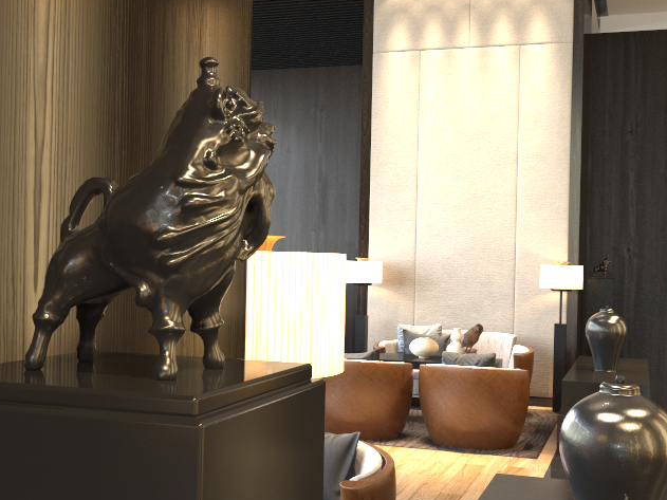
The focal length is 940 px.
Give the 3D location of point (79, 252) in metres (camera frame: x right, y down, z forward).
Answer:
(-0.19, 0.00, 0.69)

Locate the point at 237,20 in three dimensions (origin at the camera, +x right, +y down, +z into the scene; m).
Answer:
(-0.14, -0.32, 1.32)

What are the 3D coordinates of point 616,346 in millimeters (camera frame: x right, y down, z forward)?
(2126, 723, 7042)

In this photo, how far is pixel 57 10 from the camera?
2.99 feet

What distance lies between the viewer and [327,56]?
12014mm

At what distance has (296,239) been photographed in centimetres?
1273

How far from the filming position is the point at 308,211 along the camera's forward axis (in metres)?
12.7

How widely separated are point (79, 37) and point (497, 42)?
8.37 meters

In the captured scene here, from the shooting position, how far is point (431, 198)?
9.10 metres

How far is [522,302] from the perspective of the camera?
8.81 m

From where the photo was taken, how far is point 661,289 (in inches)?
444

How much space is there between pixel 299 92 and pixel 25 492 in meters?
12.4

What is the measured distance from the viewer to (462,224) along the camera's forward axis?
29.5 feet

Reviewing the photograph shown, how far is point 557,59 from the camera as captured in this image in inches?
345

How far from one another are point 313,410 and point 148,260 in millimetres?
199

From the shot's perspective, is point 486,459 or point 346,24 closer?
point 486,459

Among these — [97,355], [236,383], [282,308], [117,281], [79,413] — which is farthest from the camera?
[282,308]

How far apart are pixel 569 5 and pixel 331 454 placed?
6384 millimetres

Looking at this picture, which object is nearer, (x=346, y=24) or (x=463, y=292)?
(x=463, y=292)

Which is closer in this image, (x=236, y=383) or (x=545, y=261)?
(x=236, y=383)

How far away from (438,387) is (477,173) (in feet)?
9.89

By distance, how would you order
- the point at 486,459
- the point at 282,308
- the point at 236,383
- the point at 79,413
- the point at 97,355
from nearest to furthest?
the point at 79,413 < the point at 236,383 < the point at 97,355 < the point at 282,308 < the point at 486,459

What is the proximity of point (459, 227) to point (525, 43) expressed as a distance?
6.01 ft
